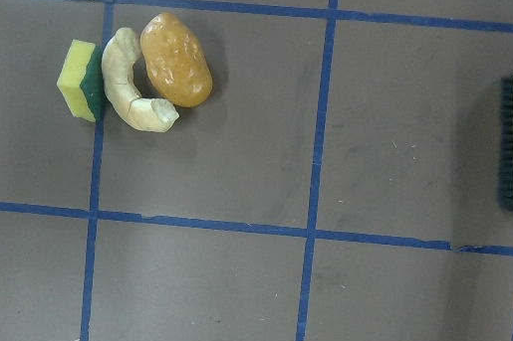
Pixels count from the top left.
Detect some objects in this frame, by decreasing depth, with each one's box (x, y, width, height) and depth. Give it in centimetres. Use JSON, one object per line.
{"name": "beige cashew-shaped object", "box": [102, 28, 77, 104], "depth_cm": 47.3}
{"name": "brown potato", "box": [140, 12, 72, 95], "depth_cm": 45.9}
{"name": "green yellow sponge", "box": [57, 40, 48, 82], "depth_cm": 45.6}

